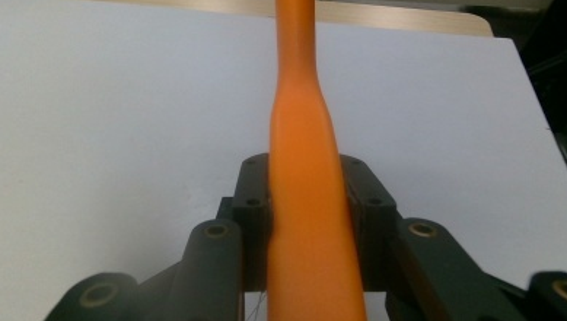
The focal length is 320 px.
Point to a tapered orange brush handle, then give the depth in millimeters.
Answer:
[308, 206], 85 millimeters

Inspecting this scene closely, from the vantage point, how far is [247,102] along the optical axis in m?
0.248

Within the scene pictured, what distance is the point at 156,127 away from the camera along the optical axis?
0.757 feet

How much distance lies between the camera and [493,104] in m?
0.244

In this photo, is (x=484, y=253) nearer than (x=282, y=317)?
No

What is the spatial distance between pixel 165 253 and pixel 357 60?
0.223m

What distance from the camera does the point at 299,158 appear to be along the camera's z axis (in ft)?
0.313

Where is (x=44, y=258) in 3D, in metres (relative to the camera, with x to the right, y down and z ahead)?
(-0.128, 0.053, 0.164)

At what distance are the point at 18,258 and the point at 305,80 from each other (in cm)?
17.7

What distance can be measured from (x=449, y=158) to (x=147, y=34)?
0.302 m

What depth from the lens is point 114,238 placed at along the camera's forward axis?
6.75 inches

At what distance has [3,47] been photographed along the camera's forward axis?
311mm

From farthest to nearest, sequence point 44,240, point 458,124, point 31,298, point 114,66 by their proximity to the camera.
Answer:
point 114,66, point 458,124, point 44,240, point 31,298

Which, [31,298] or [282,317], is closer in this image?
[282,317]

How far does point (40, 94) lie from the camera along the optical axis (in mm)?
259

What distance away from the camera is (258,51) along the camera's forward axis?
0.975ft

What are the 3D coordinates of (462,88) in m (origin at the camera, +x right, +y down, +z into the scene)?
(0.143, -0.058, 0.257)

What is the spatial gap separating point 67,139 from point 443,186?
0.257 meters
